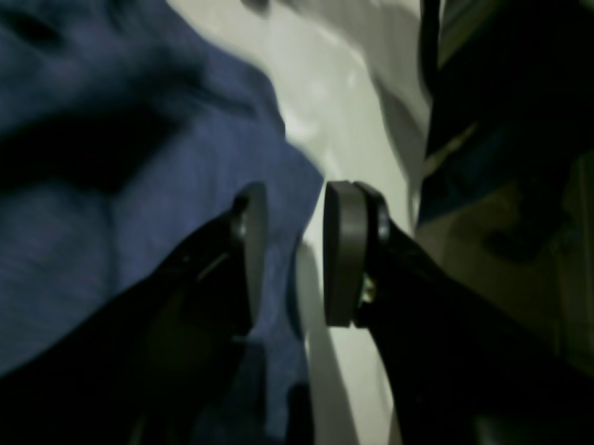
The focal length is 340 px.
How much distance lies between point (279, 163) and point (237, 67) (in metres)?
0.055

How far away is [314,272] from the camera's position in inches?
6.37

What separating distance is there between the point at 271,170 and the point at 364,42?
12.5cm

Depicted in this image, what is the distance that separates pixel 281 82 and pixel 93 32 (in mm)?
88

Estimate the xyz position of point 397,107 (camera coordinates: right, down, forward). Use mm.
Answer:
(67, -76, 223)

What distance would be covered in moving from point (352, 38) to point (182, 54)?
115 mm

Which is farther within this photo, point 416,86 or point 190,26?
point 416,86

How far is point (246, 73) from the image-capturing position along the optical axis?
17.6 cm

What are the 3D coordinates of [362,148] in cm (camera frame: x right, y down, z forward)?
(3.9, -4.4, 19.9)

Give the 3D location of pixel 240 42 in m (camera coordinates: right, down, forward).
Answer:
(-0.030, -0.095, 0.179)

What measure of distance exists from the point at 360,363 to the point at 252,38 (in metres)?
0.177

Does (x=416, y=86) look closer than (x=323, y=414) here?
No

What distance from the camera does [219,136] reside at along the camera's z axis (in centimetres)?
16.0

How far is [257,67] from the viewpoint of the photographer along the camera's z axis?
180mm

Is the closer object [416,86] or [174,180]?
[174,180]

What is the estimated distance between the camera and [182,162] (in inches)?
5.88

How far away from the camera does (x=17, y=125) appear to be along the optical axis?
0.414ft

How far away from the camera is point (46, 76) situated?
13.5 cm

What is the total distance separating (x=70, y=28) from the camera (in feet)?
0.473

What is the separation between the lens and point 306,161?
0.581 ft

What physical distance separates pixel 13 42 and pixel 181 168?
77 millimetres
